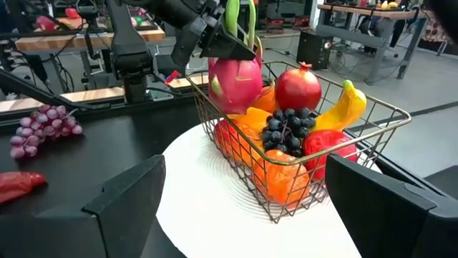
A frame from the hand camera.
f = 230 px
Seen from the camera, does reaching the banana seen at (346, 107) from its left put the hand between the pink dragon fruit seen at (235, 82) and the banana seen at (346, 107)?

yes

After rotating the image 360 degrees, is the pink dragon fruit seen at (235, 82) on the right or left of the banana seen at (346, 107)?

left

